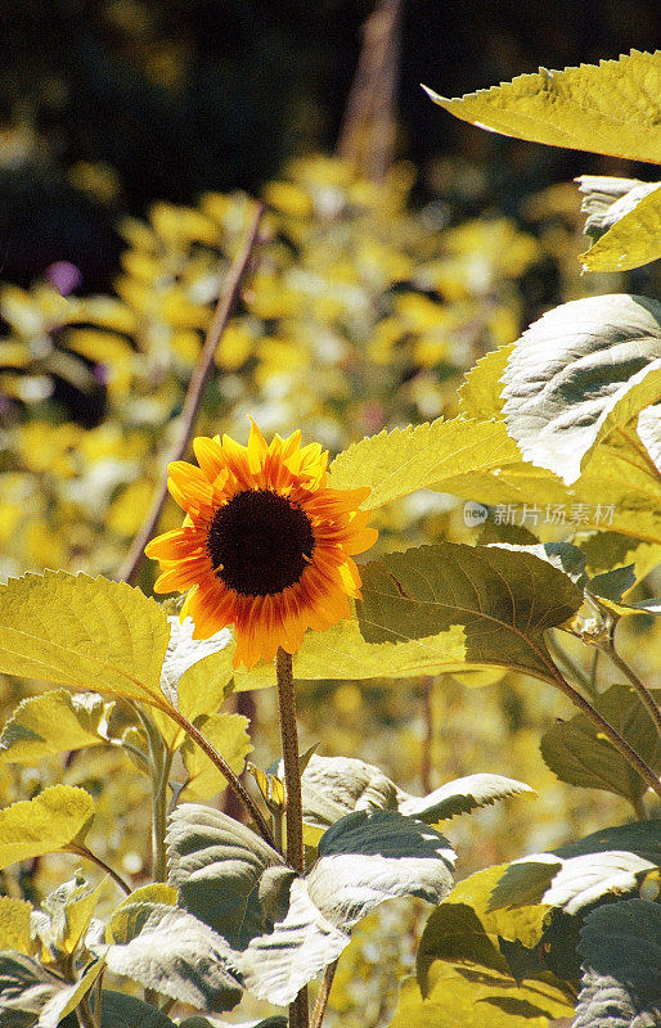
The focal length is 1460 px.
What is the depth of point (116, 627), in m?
0.801
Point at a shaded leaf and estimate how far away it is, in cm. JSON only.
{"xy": [470, 602], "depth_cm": 86.1}
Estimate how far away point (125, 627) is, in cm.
80.3
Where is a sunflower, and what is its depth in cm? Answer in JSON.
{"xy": [261, 541], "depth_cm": 84.0}
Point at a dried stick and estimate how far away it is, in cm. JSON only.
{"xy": [194, 391], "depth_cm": 131.2}
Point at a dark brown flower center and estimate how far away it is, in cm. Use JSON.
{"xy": [260, 542], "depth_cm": 84.0}
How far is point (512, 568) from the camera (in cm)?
85.3
